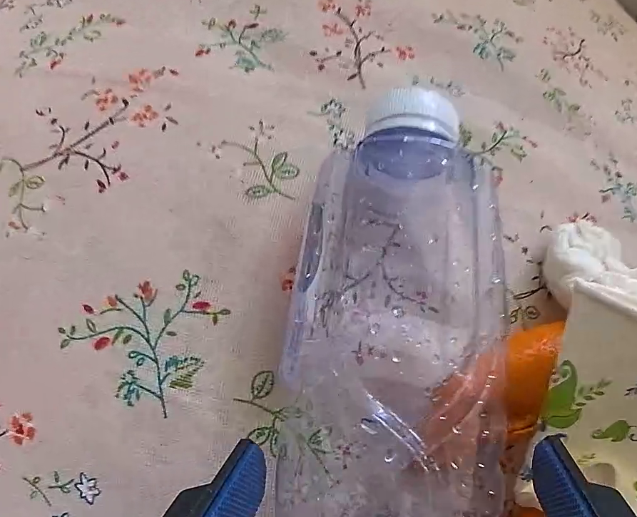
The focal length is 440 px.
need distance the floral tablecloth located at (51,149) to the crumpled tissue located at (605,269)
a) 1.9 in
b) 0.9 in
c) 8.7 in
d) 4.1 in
c
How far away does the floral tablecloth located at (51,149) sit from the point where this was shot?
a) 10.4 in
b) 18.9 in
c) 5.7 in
c
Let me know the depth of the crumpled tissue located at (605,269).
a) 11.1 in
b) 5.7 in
b
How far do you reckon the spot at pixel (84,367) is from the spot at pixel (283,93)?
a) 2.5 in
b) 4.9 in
b
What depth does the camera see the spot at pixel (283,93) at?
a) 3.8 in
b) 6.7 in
b
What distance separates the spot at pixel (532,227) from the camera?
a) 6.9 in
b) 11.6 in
a
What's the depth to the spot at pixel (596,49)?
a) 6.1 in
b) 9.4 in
b
